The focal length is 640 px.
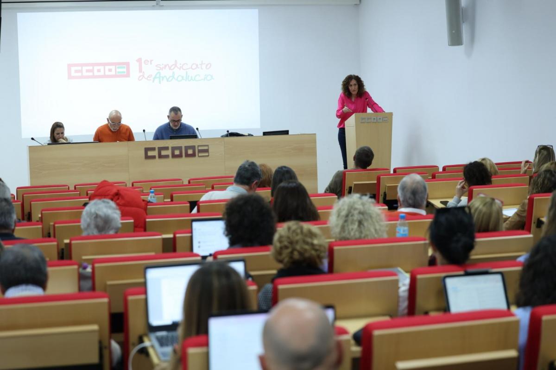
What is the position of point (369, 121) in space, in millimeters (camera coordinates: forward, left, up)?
(9320, -1334, 927)

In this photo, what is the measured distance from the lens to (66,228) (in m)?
4.12

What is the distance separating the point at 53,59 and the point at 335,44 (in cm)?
532

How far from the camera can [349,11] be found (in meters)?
12.7

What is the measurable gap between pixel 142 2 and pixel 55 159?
4.58 m

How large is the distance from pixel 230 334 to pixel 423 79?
878cm

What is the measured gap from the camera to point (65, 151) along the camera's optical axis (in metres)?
8.36

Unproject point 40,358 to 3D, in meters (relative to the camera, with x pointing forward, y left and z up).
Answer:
(2.27, 0.84, -0.61)

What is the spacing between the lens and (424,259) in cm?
317

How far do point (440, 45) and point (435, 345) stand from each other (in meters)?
8.05

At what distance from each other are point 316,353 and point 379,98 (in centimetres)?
1112

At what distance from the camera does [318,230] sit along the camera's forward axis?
2.83 meters

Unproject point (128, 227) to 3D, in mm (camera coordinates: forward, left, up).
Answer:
(4199, 980, -276)

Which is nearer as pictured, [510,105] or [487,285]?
[487,285]

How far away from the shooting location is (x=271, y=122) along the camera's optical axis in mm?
12375

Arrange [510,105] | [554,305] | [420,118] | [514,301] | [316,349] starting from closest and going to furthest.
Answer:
[316,349] < [554,305] < [514,301] < [510,105] < [420,118]

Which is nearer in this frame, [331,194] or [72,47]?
[331,194]

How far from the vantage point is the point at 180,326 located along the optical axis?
6.78 feet

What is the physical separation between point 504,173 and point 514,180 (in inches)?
33.4

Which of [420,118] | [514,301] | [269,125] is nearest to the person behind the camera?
[514,301]

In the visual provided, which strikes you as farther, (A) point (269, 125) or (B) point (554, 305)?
(A) point (269, 125)

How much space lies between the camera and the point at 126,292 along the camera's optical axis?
8.39ft

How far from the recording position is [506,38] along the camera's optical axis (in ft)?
25.5
